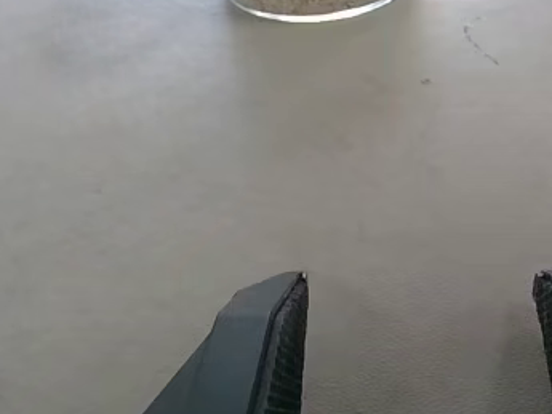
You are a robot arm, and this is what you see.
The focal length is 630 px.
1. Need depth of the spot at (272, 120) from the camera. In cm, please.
16.0 cm
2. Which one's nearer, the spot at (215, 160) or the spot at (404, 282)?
The spot at (404, 282)
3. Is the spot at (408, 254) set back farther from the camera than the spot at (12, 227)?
No
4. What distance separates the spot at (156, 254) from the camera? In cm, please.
13.1 cm
